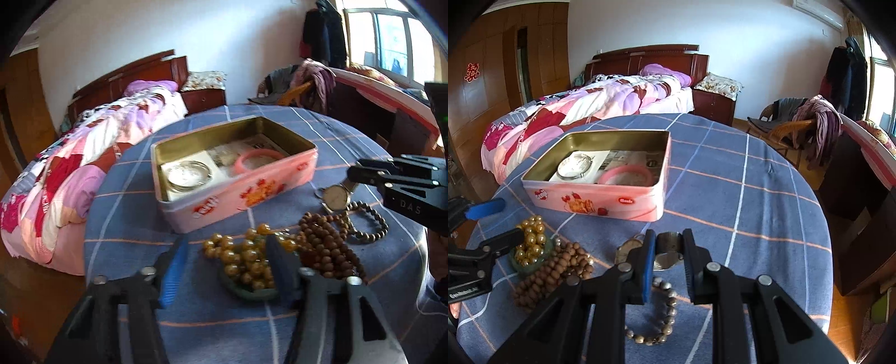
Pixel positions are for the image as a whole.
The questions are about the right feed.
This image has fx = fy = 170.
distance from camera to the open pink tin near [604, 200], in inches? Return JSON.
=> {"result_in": 6.8}
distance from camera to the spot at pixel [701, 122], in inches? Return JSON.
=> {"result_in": 15.8}
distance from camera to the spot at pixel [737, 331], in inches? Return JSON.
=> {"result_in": 1.5}
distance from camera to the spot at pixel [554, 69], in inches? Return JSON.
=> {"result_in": 83.4}
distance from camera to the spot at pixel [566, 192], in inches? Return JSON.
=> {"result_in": 6.7}
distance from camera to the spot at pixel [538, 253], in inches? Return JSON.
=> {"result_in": 4.8}
